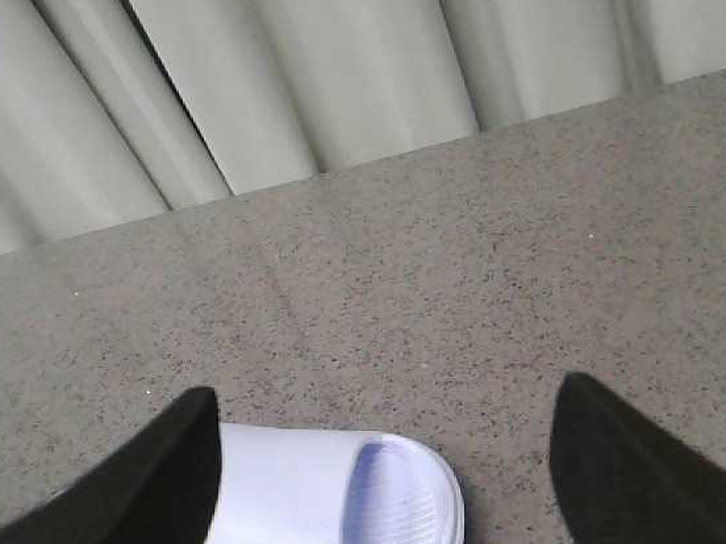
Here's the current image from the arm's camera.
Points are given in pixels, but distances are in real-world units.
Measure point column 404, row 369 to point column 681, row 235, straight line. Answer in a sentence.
That's roughly 8 in.
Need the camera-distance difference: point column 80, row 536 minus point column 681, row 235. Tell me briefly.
Around -13 in, I think.
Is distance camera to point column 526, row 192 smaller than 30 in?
yes
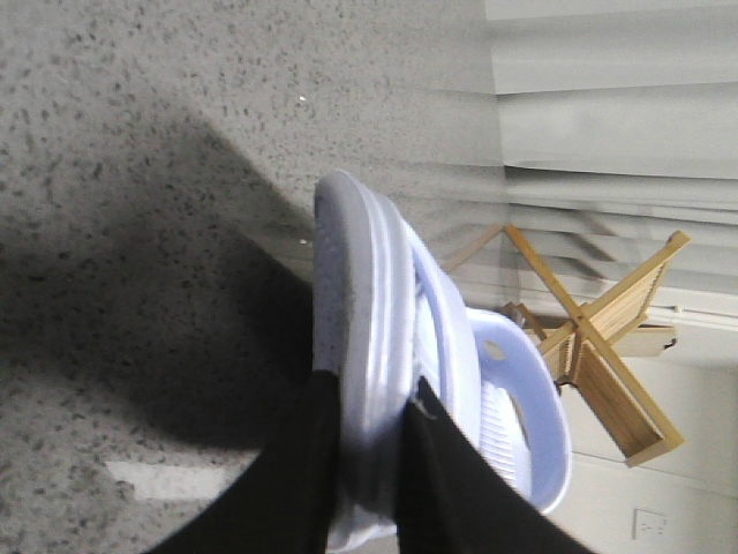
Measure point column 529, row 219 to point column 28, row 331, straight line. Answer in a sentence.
That's roughly 40 in.
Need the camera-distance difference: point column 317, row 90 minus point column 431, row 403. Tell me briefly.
Around 6 in, I think.
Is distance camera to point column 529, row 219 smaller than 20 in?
no
